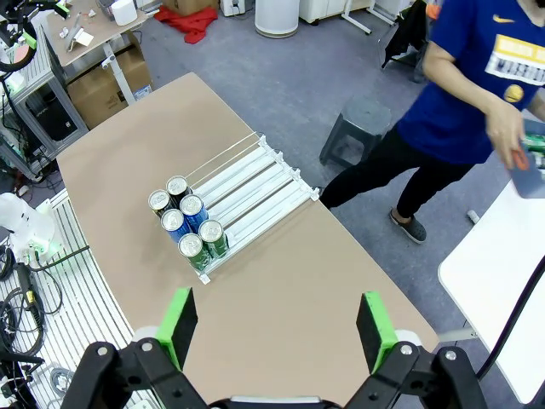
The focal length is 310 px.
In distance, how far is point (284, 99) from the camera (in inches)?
83.96

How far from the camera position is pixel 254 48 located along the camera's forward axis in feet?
7.756

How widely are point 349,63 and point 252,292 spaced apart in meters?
2.271

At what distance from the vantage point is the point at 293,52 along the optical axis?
7.712 ft

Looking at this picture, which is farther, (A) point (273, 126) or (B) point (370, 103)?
(A) point (273, 126)

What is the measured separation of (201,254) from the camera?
644 millimetres

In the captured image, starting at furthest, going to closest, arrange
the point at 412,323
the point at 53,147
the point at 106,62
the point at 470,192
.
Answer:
1. the point at 470,192
2. the point at 53,147
3. the point at 106,62
4. the point at 412,323

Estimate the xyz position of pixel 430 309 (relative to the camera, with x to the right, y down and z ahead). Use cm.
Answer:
(93.4, 56.8, 158.1)

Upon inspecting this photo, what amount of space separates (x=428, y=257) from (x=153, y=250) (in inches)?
62.83

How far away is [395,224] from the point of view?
1.786 m

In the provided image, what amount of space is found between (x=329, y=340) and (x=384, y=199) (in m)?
1.363

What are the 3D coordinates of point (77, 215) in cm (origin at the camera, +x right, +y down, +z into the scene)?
(-58.3, 0.6, 79.9)

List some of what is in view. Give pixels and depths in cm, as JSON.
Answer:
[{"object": "dispenser", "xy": [255, 174], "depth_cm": 85.3}]

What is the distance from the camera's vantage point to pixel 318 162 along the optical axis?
6.320ft

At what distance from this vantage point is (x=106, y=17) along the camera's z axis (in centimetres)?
149.8

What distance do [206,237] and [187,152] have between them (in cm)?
36.2

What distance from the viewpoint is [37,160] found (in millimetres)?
1695

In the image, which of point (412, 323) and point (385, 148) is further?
point (385, 148)
